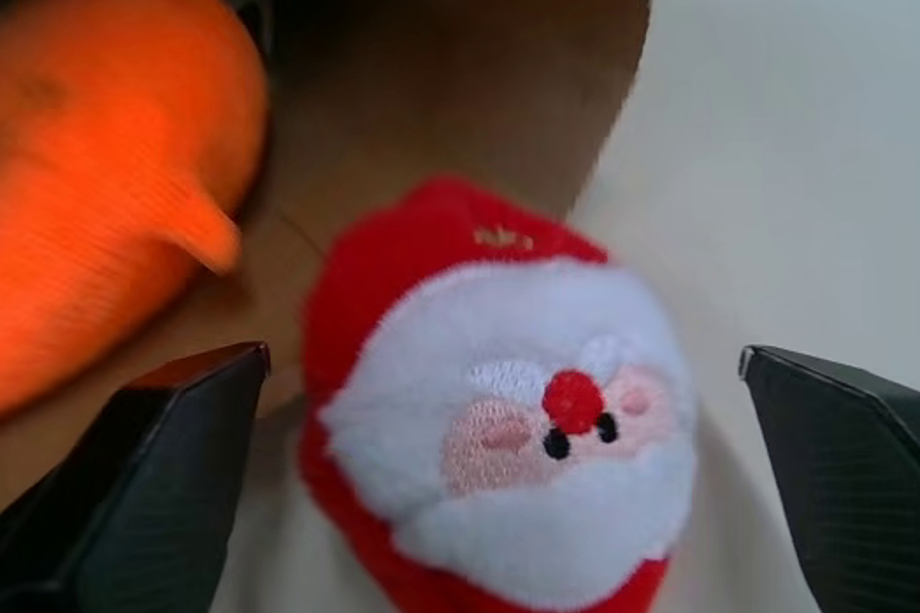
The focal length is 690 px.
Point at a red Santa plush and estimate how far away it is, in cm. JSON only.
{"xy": [495, 454], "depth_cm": 8.8}
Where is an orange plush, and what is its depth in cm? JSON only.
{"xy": [83, 148], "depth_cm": 11.9}
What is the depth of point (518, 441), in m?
0.09
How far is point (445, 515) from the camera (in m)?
0.09
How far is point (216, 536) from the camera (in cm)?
7.9
